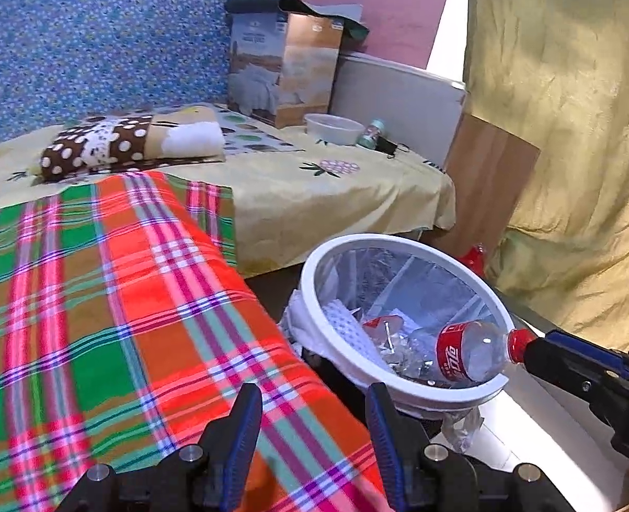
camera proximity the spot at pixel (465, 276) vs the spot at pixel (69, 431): The spot at pixel (69, 431).
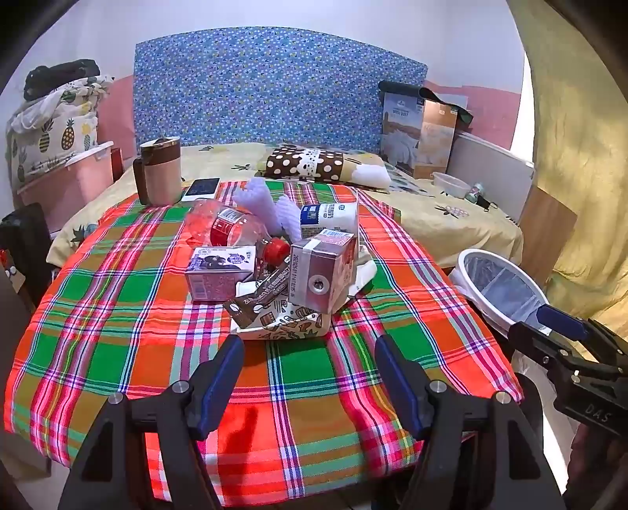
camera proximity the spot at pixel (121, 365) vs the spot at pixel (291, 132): The spot at pixel (121, 365).
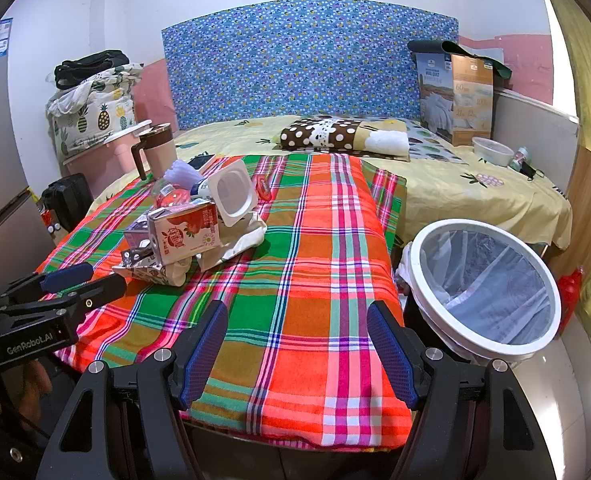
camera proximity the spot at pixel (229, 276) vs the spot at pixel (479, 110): The spot at pixel (229, 276).
